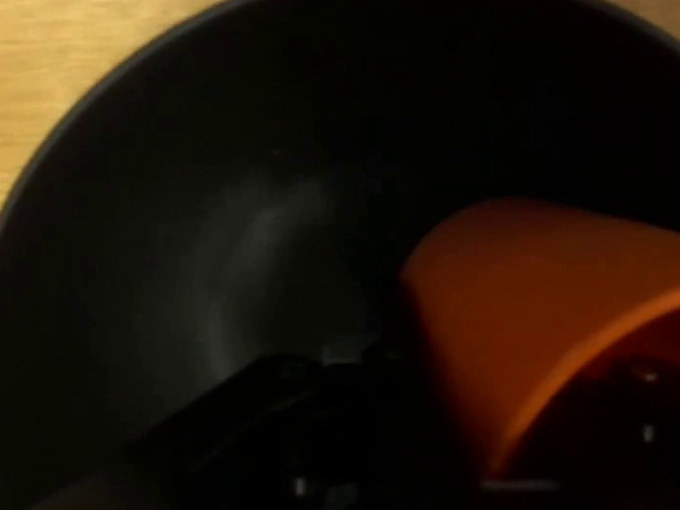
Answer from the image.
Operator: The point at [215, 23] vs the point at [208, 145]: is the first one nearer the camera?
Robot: Yep
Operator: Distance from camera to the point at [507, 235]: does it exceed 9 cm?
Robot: Yep
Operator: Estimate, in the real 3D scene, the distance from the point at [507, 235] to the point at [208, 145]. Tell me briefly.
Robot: The distance separating the point at [507, 235] and the point at [208, 145] is roughly 6.9 cm.
